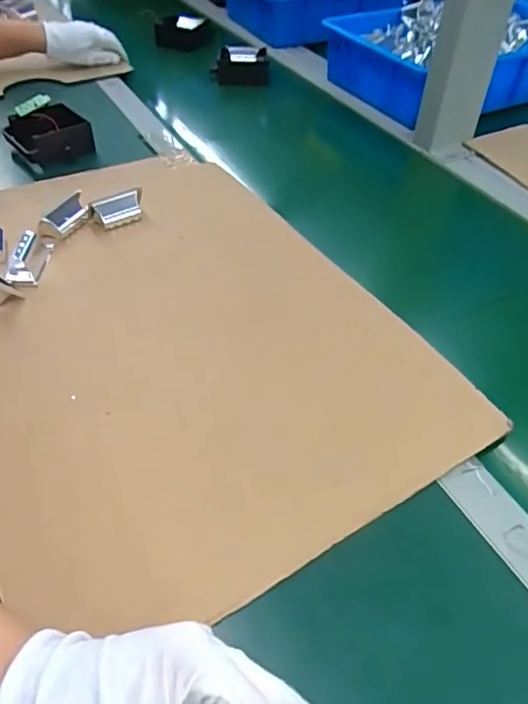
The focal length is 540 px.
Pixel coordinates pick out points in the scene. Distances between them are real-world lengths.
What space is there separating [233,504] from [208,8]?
1.264m

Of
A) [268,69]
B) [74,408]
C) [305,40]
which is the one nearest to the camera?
[74,408]

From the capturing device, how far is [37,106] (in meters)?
0.783

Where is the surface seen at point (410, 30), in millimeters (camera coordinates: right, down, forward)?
(243, -532, 900)

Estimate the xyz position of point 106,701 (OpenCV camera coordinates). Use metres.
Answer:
(-0.069, 0.153, 0.238)

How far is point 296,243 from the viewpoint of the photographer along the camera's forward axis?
56.8 centimetres

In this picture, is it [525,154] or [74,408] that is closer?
[74,408]

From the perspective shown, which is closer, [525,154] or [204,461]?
[204,461]

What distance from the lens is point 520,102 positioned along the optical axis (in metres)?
0.872

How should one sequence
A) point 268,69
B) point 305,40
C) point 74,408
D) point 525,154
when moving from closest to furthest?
point 74,408 < point 525,154 < point 268,69 < point 305,40

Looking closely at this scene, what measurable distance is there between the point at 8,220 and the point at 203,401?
31.0 centimetres

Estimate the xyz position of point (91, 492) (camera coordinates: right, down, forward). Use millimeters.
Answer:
(-187, 152, 591)

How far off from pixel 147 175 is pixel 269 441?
0.370 metres

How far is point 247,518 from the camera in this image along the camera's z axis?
0.609 metres

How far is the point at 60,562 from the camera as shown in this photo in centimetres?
58.9

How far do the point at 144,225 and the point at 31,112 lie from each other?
30.8 cm

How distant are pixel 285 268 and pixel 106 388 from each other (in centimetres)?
22.3

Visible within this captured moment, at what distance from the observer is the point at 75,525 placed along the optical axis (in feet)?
1.940

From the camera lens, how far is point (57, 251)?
1.942 ft

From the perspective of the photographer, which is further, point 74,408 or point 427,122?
point 427,122

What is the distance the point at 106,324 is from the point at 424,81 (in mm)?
535

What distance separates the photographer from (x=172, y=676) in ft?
0.793

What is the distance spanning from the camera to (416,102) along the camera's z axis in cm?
76.8
